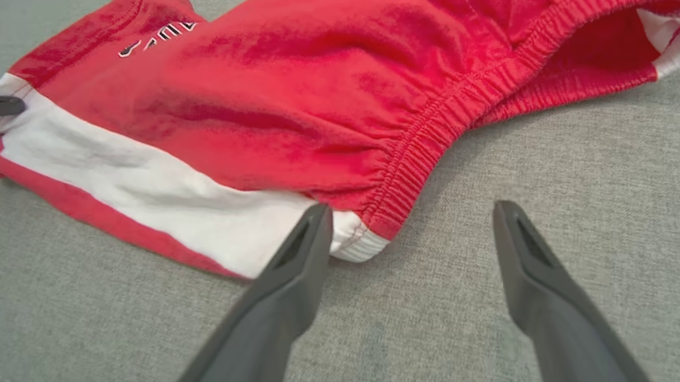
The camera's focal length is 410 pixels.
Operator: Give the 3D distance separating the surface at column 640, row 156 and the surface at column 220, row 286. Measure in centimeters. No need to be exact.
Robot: The vector from the surface at column 640, row 156 to the surface at column 220, row 286 has a length of 19 cm.
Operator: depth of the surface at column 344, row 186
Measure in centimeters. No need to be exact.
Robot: In camera coordinates, the surface at column 344, row 186 has a depth of 14 cm.
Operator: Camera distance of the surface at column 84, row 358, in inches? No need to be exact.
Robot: In this image, the depth of the surface at column 84, row 358 is roughly 7 in.
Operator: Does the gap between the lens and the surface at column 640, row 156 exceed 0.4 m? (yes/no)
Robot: No.
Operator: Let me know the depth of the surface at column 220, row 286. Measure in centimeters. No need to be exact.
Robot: The range from the camera to the surface at column 220, row 286 is 18 cm.
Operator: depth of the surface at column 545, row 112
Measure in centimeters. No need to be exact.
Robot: The z-distance from the camera to the surface at column 545, row 112 is 18 cm.
